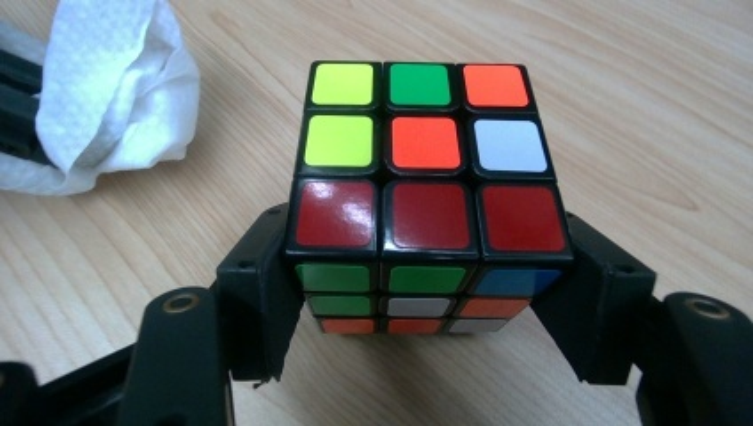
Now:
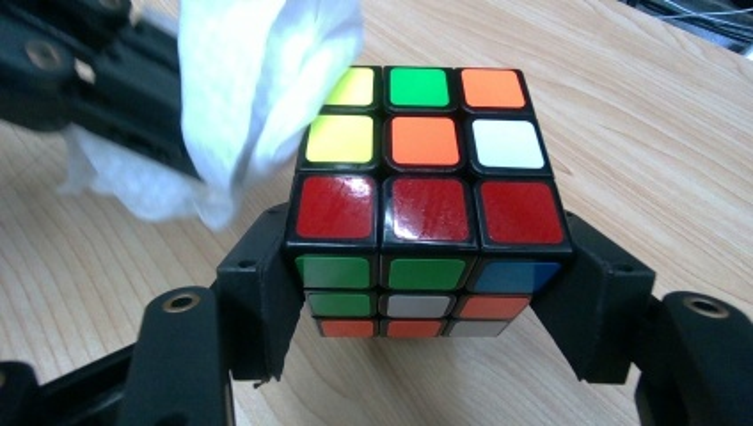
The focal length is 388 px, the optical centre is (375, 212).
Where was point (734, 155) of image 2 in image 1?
[670, 42]
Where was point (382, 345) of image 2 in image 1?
hidden
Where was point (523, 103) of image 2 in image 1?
on the gripper
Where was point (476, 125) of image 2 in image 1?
moved
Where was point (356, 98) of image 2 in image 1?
moved
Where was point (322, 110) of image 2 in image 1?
moved
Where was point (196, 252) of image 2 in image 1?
[64, 198]
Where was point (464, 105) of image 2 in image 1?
moved
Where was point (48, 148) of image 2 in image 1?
out of view
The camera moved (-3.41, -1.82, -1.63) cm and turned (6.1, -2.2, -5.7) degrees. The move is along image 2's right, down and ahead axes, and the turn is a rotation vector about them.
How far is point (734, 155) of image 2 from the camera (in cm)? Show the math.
Match in image 1: (670, 42)
Lens distortion: small
Without the rotation = (670, 42) rotated by (-6.1, 2.2, 5.7) degrees = (696, 115)
Parallax in y = 115 - 155 = -40 px
Pixels from centre = 115 - 212 = -97 px
Depth = (focal length * move down - pixels from centre * move ahead) / parallax = (388 * (-1.82) - (-97) * (-1.63)) / (-40) = (-706.16 - 158.11) / (-40) = -864.27 / (-40) = 21.6 cm
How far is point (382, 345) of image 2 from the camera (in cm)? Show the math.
Match in image 1: hidden, so can't triangulate
Estimated depth: about 14.5 cm
